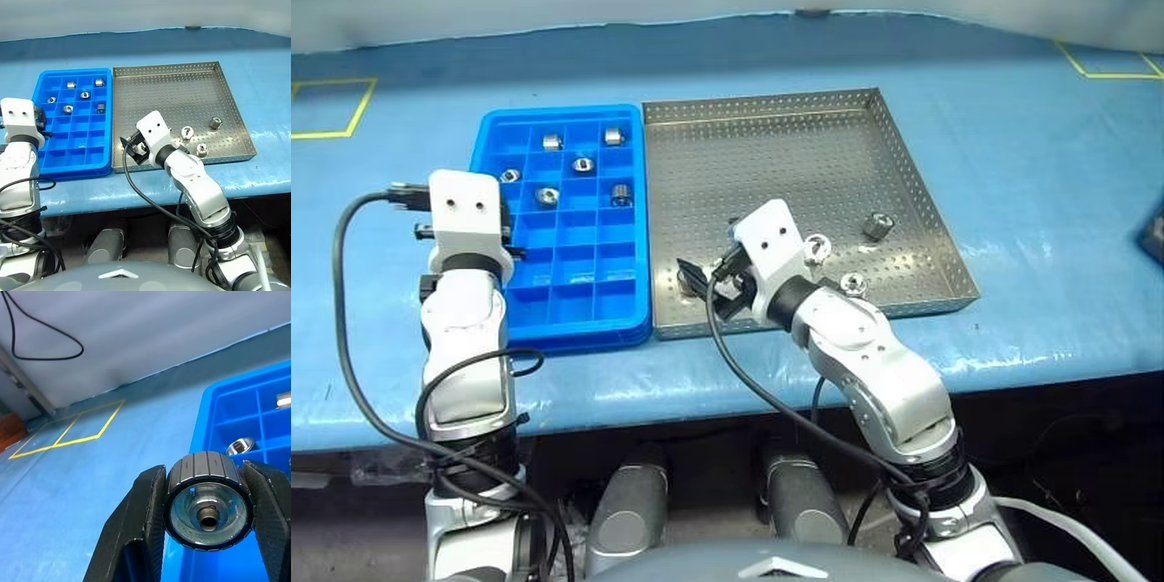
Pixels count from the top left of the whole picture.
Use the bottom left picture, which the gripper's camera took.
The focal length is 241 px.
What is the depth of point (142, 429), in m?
0.457
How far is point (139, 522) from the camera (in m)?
0.066
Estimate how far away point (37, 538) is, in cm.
33.5
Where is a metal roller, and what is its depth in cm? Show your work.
Location: (208, 511)
Endpoints: (209, 452), (209, 550)
Size in the image = 550 - 452 = 98 px
Actual size ≈ 3.7 cm
Distance = focal length × actual size / size in the image = 241 × 3.7 / 98 = 9.1 cm
